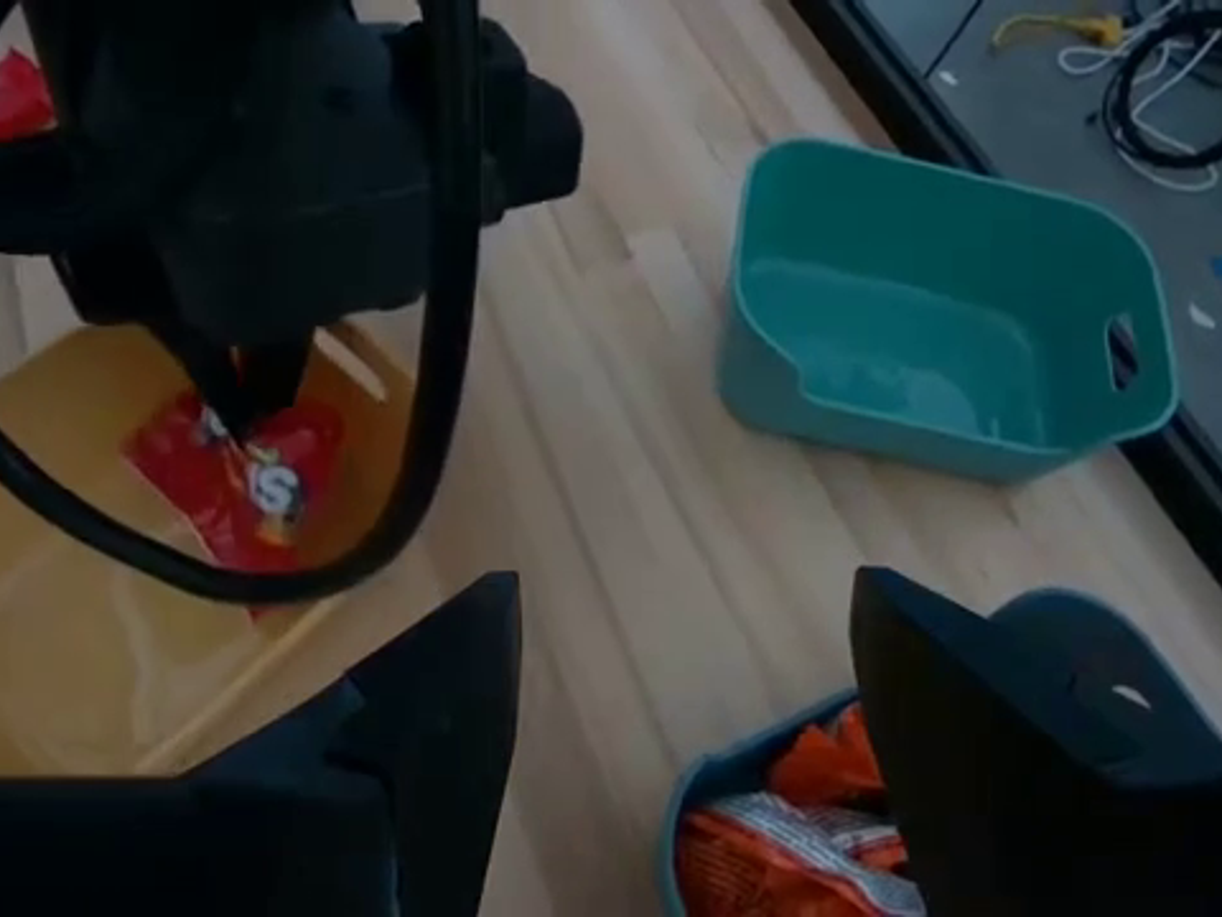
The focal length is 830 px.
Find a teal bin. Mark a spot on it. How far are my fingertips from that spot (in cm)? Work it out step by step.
Where the fingertips would meet: at (671, 606), depth ≈ 10.9 cm
Teal bin: at (935, 284), depth ≈ 34.9 cm
Forward = object depth − fingertip depth = 34.9 − 10.9 = 24.0 cm
Right of the fingertips ≈ 13.5 cm
Down from the fingertips ≈ -9.5 cm
Distance = √(forward² + right² + down²) = √(24.0² + 13.5² + (-9.5)²) = 29.1 cm
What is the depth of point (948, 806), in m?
0.079
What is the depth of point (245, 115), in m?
0.139
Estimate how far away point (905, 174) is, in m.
0.314
